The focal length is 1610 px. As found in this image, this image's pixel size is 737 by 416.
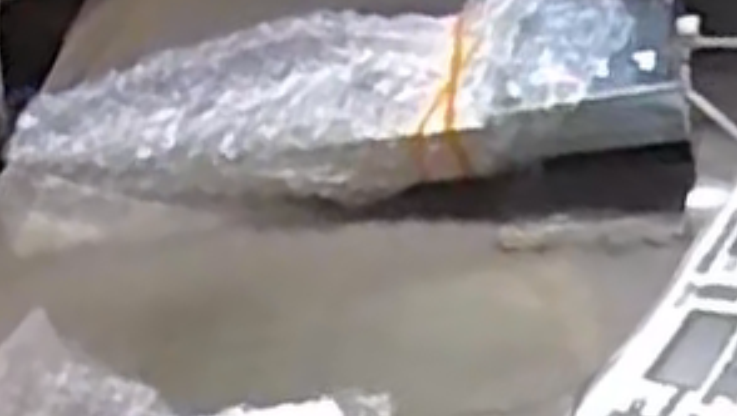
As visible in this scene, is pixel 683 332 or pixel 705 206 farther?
pixel 705 206

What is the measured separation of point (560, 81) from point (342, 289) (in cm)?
7.0

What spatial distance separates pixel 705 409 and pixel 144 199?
0.507 ft

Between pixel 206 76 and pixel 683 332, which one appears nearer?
pixel 683 332

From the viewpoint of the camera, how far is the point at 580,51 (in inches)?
15.09

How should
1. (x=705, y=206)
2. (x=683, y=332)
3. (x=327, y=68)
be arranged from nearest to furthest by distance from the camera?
(x=683, y=332), (x=705, y=206), (x=327, y=68)

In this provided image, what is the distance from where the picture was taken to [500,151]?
0.38 meters

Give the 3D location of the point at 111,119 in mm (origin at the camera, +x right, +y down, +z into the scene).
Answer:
(-66, -23, 422)

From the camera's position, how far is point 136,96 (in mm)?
429

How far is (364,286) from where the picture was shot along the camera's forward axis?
374 millimetres

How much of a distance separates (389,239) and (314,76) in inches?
2.30

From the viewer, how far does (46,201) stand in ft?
1.31

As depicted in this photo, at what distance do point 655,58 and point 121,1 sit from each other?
10.19 inches

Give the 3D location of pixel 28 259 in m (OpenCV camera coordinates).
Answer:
(-0.081, 0.012, 0.395)

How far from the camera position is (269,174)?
0.39m

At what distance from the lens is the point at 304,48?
1.400 ft

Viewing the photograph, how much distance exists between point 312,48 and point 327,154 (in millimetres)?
48

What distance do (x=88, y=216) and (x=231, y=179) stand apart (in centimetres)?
3.6

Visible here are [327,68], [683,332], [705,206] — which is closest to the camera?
[683,332]

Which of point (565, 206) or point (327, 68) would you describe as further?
point (327, 68)

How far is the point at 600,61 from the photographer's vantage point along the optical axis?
1.235 ft

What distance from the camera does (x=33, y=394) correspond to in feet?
0.90

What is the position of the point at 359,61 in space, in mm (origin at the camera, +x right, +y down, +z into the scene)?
(-2, -38, 419)
